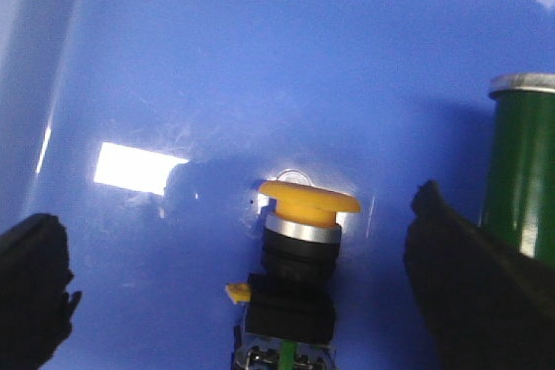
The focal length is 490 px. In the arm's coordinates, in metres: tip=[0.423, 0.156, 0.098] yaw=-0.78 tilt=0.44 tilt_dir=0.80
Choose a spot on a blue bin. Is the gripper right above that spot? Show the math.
Blue bin: at (164, 62)
Spot straight below the gripper: (231, 231)
Gap right in the picture ~ -0.030 m
Gap up in the picture ~ 0.067 m
Picture right, in the arm's axes = (cos(yaw), sin(yaw)) = (cos(-0.78), sin(-0.78)) = (0.711, -0.703)
Picture up, in the arm's axes = (-sin(yaw), cos(yaw)) = (0.703, 0.711)
Move = gap right * picture right + gap up * picture up = -0.030 * (0.711, -0.703) + 0.067 * (0.703, 0.711) = (0.026, 0.069) m
Goal = tip + move = (0.423, 0.156) + (0.026, 0.069) = (0.449, 0.225) m
Distance to move = sqrt(0.026**2 + 0.069**2) = 0.074 m
Lined up (within 0.02 m)? 0.074 >= 0.02, so no
